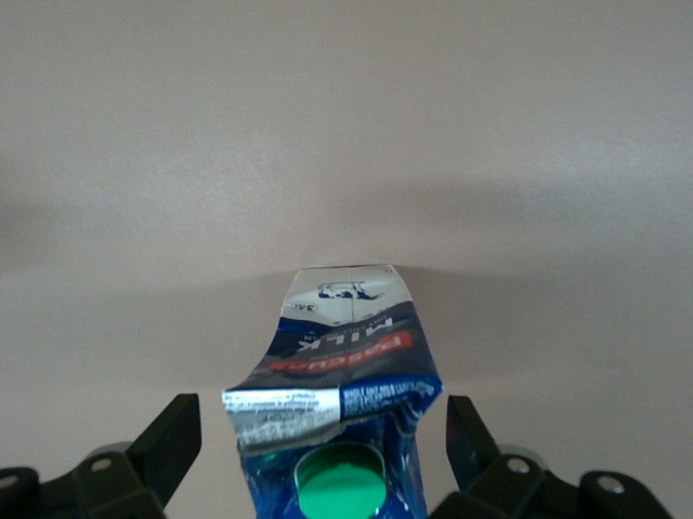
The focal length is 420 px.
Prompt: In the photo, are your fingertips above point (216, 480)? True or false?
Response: True

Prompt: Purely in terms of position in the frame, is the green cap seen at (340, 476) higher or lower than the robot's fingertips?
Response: Lower

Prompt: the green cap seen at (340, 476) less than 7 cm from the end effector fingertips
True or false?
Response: True

